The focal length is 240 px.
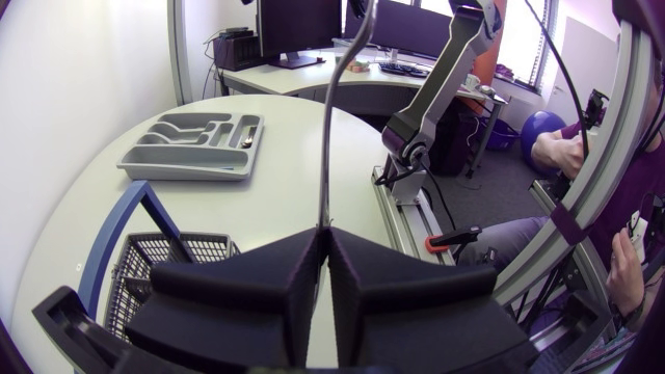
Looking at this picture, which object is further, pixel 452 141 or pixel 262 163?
pixel 452 141

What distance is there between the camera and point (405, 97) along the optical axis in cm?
234.5

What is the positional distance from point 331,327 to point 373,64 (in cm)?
167.5

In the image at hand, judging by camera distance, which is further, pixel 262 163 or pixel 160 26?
pixel 160 26

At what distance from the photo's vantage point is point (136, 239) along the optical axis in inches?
8.58

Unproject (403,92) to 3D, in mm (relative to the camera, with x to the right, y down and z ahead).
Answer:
(864, -819, 2321)

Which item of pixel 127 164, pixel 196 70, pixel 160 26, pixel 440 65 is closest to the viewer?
pixel 440 65

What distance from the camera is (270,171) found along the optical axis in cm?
52.3

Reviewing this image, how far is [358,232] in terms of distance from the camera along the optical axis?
40.6 cm

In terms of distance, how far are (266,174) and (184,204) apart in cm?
19.5

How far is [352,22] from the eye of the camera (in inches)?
56.35

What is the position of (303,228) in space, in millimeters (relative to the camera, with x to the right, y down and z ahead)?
(-33, 103, 407)

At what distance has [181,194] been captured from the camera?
0.44 m

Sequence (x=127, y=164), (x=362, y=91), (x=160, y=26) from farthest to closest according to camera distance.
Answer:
1. (x=362, y=91)
2. (x=160, y=26)
3. (x=127, y=164)

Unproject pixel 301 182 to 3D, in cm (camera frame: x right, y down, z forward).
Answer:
(-4.5, 2.7, 50.4)

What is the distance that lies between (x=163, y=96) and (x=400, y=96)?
2188mm

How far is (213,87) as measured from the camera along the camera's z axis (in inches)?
56.68

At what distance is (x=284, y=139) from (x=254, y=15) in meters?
1.72

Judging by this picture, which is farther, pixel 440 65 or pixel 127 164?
pixel 127 164

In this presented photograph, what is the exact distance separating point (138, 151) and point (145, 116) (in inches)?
20.92

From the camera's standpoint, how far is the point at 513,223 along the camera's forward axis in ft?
1.85

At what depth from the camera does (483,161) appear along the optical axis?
198.0cm

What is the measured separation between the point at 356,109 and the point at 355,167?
6.362ft
